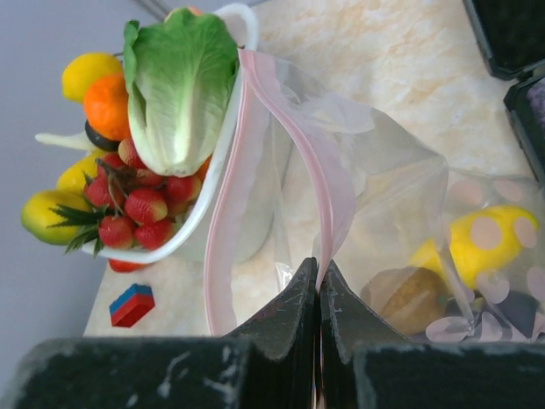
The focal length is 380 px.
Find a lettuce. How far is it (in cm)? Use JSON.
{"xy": [180, 53], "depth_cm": 39.3}
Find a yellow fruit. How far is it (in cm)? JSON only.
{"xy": [92, 66], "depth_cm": 51.4}
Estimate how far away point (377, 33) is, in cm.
54.7
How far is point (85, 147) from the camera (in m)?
0.511
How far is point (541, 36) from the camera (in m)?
0.361
